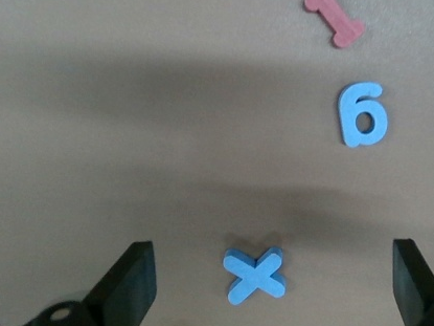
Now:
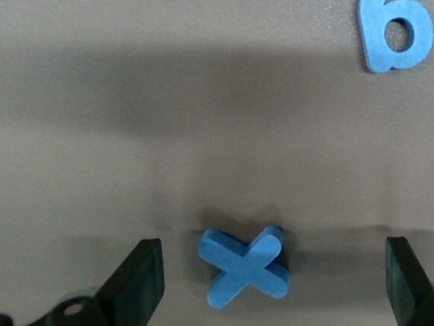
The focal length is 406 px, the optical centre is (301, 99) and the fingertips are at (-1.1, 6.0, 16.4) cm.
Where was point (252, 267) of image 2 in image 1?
[260, 275]
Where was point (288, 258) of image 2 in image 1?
[285, 269]
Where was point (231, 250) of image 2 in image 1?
[247, 263]
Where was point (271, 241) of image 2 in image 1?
[274, 257]
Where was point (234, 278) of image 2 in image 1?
[248, 282]
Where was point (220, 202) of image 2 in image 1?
[238, 230]
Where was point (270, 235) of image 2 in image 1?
[273, 253]
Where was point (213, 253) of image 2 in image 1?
[234, 265]
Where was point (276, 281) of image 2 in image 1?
[277, 285]
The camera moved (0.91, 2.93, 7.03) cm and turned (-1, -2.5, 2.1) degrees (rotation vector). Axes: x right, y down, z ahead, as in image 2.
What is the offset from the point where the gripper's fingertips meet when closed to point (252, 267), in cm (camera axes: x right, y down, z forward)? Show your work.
In image 1: (260, 275)
Lens distortion: small
Without the rotation = (260, 275) rotated by (1, 2.5, -2.1) degrees = (284, 267)
Parallax in x = 284 − 252 = 32 px
Pixels from centre = 284 − 301 = -17 px
Depth = (focal length × move right − pixels from centre × move ahead) / parallax = (406 × 0.91 − (-17) × 7.03) / 32 = (369.46 − (-119.51)) / 32 = 488.97 / 32 = 15.3 cm
Right of the camera = (x − centre x) × depth / focal length = (252 − 301) × 15.3 / 406 = -1.8 cm
Down from the camera = (y − centre y) × depth / focal length = (267 − 99) × 15.3 / 406 = 6.3 cm
From the fingertips = (right, down, depth) − fingertips = (-1.8, 6.3, 15.3) − (-1.1, 6.0, 16.4) = (-0.7, 0.3, -1.1) cm
Between the fingers? yes
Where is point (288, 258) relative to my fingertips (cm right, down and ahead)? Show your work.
In image 1: (285, 269)
Lens distortion: small
Without the rotation = (285, 269) rotated by (1, 2.5, -2.1) degrees = (309, 261)
Parallax in x = 309 − 288 = 21 px
Pixels from centre = 309 − 301 = 8 px
Depth = (focal length × move right − pixels from centre × move ahead) / parallax = (406 × 0.91 − 8 × 7.03) / 21 = (369.46 − 56.24) / 21 = 313.22 / 21 = 14.9 cm
Right of the camera = (x − centre x) × depth / focal length = (288 − 301) × 14.9 / 406 = -0.5 cm
Down from the camera = (y − centre y) × depth / focal length = (258 − 99) × 14.9 / 406 = 5.8 cm
From the fingertips = (right, down, depth) − fingertips = (-0.5, 5.8, 14.9) − (-1.1, 6.0, 16.4) = (0.6, -0.2, -1.5) cm
Between the fingers? yes
